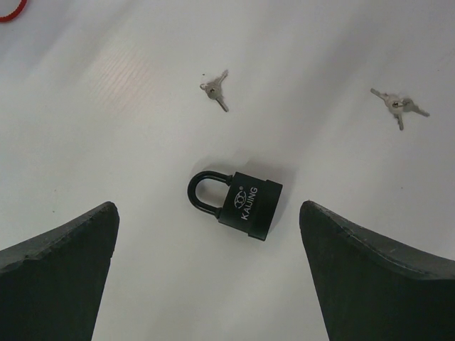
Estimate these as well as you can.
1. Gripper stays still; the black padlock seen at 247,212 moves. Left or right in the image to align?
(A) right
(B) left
B
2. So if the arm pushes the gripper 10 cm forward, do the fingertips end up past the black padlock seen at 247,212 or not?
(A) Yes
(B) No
A
